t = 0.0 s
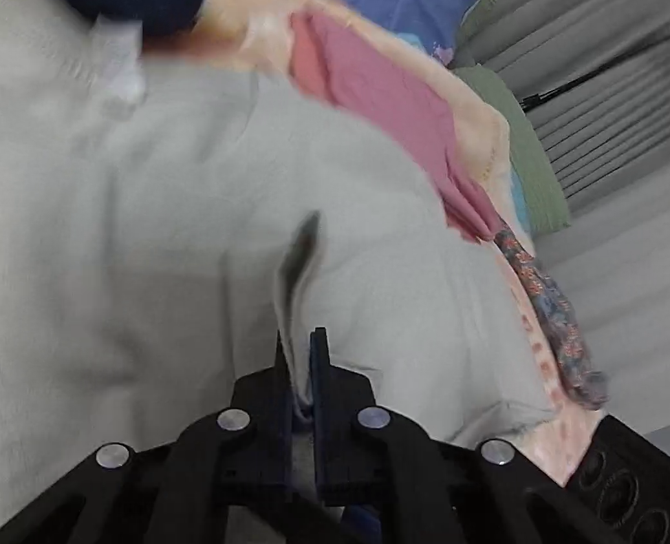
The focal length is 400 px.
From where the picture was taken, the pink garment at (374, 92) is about 0.31 meters away.
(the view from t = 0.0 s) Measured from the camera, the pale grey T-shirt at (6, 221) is 0.08 meters away.
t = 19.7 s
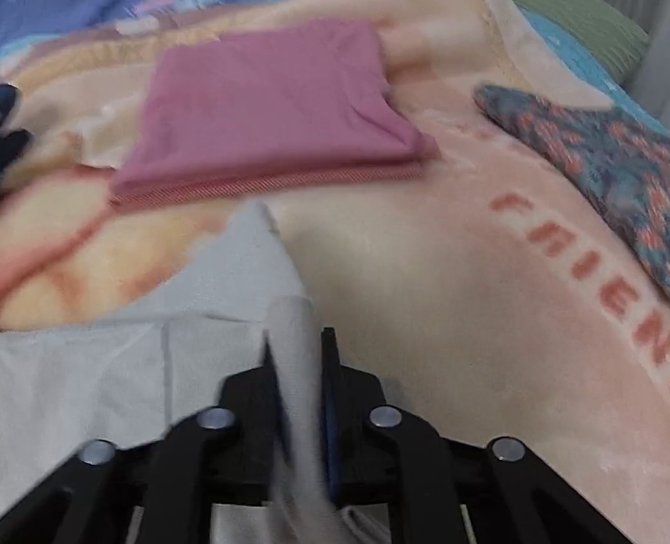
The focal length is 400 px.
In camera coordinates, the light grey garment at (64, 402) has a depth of 0.13 meters.
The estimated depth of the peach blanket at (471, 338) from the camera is 0.17 meters.
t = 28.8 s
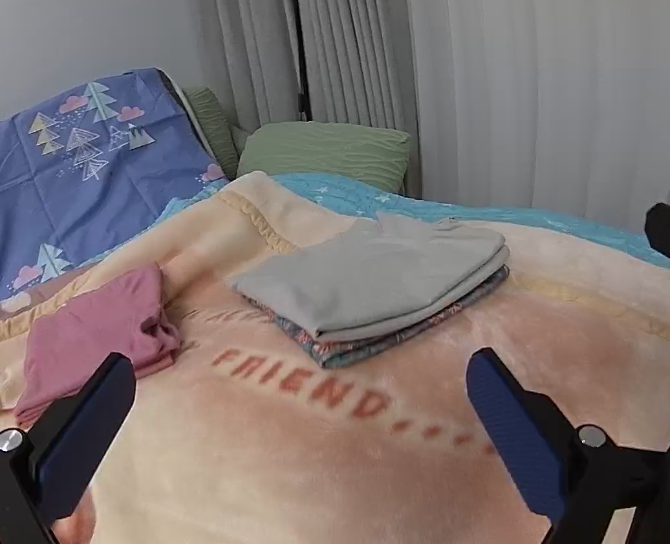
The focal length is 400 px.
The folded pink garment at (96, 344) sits 0.38 meters from the camera.
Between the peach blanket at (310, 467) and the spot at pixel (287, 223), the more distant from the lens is the spot at pixel (287, 223).
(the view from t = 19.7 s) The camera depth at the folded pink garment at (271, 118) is 0.24 meters.
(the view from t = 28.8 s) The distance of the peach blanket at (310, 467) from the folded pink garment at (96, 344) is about 0.29 meters.
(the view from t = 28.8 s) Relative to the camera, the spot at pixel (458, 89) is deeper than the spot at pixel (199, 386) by 0.54 meters.
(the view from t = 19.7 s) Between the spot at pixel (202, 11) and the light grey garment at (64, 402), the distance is 0.55 meters.
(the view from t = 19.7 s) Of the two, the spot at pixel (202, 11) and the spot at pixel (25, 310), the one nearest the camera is the spot at pixel (25, 310).
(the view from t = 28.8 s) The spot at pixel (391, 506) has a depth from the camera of 0.21 meters.
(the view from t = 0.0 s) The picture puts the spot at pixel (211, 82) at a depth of 0.17 meters.
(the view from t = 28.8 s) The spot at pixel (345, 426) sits 0.27 meters from the camera.
